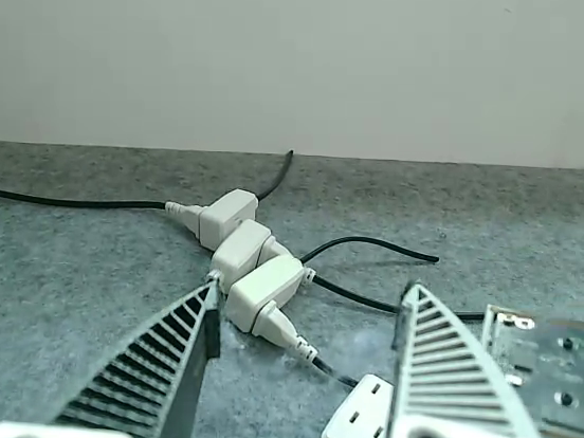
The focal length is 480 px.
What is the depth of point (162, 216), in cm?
37.0
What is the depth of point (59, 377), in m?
0.243
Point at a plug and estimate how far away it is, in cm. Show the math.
Pixel: (274, 281)
Endpoints: (229, 318), (299, 262)
Size in the image = sqrt((299 - 229)^2 + (318 - 262)^2) = 90 px
Physical size: about 5.5 cm
Depth = focal length * physical size / size in the image = 480 * 5.5 / 90 = 29.3 cm
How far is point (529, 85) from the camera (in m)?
0.474
